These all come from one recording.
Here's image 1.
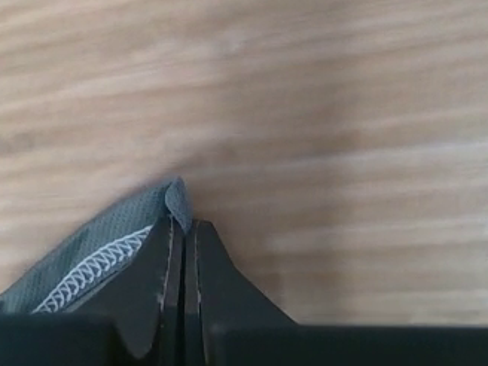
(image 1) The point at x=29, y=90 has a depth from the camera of 0.156 metres.
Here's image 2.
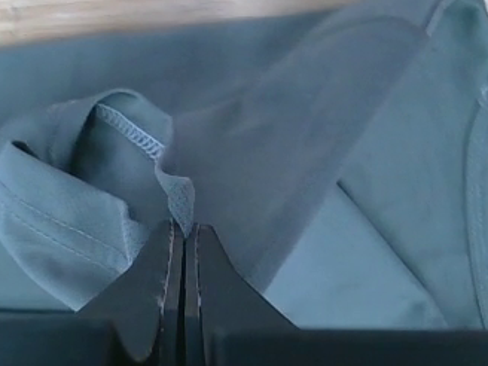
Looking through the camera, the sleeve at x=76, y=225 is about 0.224 metres away.
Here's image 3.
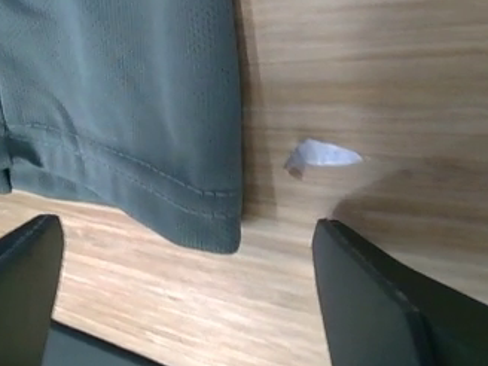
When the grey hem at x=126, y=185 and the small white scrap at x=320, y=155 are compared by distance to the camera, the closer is the small white scrap.
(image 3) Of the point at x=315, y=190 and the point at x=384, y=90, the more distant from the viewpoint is the point at x=315, y=190.
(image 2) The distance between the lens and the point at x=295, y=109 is 0.251 metres.
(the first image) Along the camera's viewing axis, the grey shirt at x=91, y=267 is 0.156 metres out.
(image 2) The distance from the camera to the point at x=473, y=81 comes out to 0.267 metres.
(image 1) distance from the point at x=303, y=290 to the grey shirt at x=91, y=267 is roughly 0.057 metres
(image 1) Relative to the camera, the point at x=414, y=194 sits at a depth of 0.137 metres.
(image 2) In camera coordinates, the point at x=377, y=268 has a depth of 0.292 metres.
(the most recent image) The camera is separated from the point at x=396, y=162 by 0.134 metres.
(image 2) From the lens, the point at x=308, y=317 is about 0.304 metres away.
